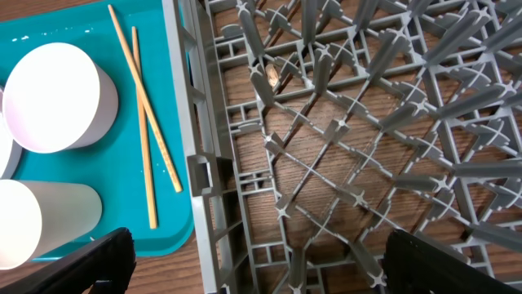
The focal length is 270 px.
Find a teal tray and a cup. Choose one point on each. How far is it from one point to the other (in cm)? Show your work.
Teal tray: pixel (102, 166), depth ≈ 31.4 cm
Cup: pixel (60, 94), depth ≈ 28.9 cm
Difference across the image ≈ 8.7 cm
Depth difference = 31.4 − 28.9 = 2.5 cm
Straight-line distance = √(difference across the image² + depth difference²) = √(8.7² + 2.5²) = 9.1 cm
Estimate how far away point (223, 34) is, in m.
0.276
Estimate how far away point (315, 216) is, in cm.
26.6
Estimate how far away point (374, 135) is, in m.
0.264
